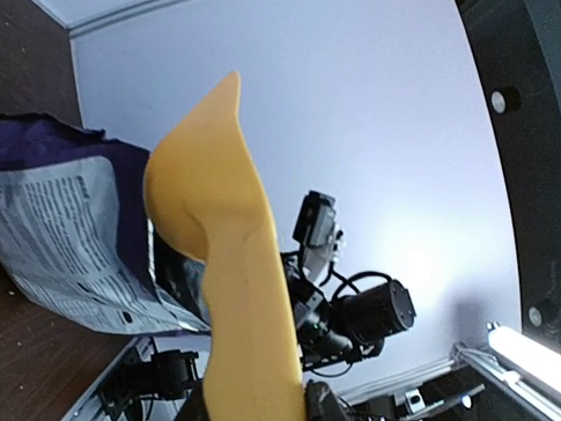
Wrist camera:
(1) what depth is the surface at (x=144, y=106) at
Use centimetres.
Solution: 82.0 cm.
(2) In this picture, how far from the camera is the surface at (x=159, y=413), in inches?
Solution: The surface at (x=159, y=413) sits about 29.1 in away.
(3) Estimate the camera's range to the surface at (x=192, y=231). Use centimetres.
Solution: I'd say 12.9 cm.
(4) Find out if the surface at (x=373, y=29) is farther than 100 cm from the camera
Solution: No.
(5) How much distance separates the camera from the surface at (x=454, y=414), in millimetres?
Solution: Somewhere near 3696 mm.
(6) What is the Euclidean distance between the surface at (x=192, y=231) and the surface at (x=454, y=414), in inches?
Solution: Estimated: 184.4 in.
